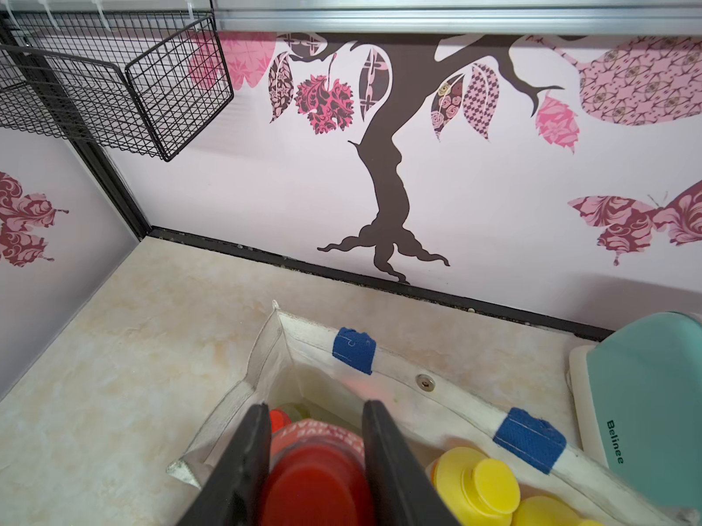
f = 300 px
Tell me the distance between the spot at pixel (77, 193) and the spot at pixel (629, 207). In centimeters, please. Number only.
92.3

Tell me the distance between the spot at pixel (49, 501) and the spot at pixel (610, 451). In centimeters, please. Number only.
72.5

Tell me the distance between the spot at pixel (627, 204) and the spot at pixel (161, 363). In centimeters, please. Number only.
73.1

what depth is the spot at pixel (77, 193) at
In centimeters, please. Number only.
52.6

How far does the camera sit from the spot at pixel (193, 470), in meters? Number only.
0.202

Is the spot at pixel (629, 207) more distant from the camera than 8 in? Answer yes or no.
Yes.

